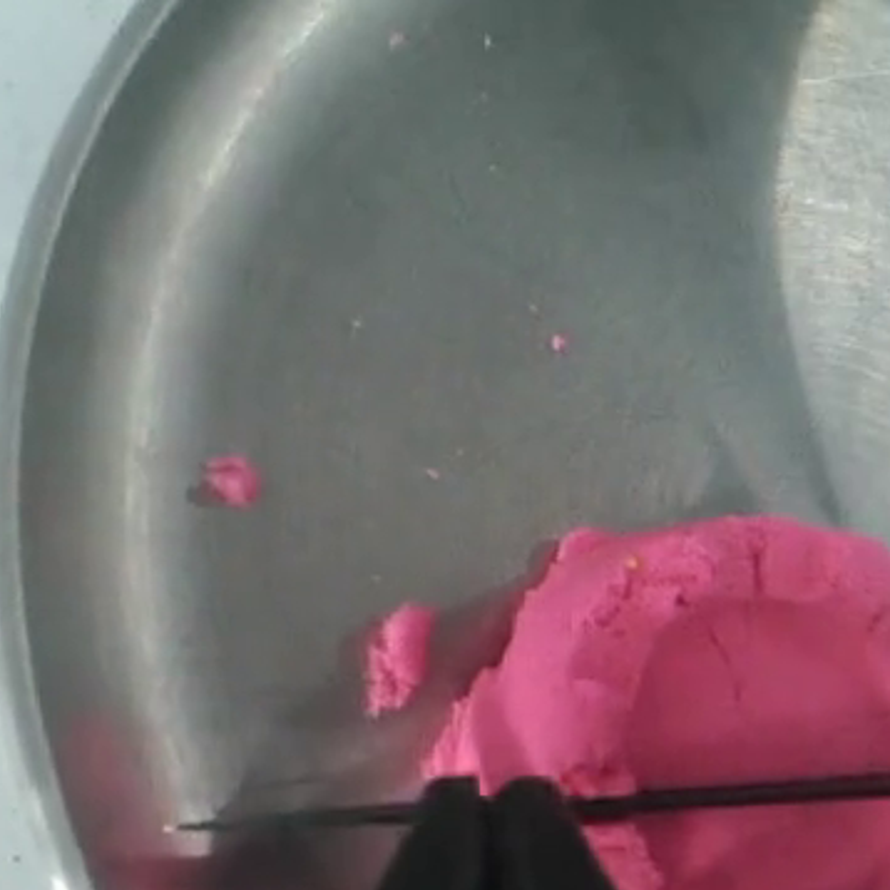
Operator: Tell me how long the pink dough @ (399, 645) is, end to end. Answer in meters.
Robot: 0.015 m
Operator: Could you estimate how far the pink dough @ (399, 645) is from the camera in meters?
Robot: 0.168 m
